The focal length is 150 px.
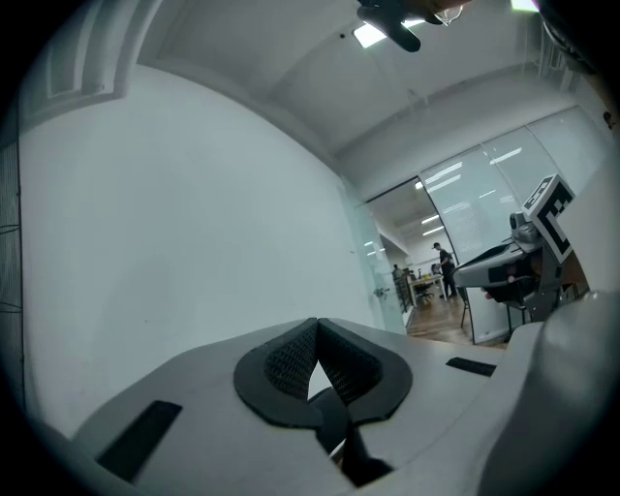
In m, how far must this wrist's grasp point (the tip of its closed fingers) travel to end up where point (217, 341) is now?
0.466

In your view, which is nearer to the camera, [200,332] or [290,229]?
[200,332]

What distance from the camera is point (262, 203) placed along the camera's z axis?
0.705 metres

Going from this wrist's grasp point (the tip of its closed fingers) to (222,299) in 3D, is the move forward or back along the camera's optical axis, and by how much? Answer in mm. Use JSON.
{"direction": "forward", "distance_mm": 321}

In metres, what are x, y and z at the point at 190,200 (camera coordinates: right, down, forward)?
(-0.457, -0.181, 0.438)

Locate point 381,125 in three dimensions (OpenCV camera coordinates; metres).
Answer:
(1.090, -1.978, 1.816)

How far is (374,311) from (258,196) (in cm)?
134.9

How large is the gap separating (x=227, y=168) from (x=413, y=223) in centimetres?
685.2

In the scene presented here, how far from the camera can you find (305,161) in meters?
1.272

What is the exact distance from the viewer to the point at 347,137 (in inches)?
80.57

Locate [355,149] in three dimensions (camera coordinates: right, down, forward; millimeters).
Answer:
(727, -1722, 2219)

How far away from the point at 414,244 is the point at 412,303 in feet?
9.849

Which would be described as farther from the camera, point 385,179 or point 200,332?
point 385,179

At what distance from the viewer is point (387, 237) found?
3.882 m

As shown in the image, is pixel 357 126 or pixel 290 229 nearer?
pixel 290 229

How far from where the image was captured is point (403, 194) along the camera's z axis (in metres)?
4.144

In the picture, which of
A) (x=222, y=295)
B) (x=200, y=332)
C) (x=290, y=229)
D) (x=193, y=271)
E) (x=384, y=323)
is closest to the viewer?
(x=200, y=332)

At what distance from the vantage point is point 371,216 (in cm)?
212.2

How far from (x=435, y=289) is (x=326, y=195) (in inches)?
239.67

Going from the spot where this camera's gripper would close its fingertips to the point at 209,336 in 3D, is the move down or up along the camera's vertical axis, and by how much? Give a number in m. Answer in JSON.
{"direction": "down", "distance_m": 0.219}

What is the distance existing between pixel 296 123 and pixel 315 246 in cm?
194.9

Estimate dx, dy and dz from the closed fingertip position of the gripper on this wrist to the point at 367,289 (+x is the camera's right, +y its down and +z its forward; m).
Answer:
(0.503, 0.329, 1.195)

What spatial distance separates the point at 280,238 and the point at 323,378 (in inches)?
29.22

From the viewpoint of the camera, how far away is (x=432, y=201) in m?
1.605

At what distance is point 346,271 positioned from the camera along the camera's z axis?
3.644ft

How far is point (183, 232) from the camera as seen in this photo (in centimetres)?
39.6

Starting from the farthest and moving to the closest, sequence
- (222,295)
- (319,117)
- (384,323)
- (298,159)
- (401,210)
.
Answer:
(401,210) > (319,117) > (384,323) > (298,159) > (222,295)
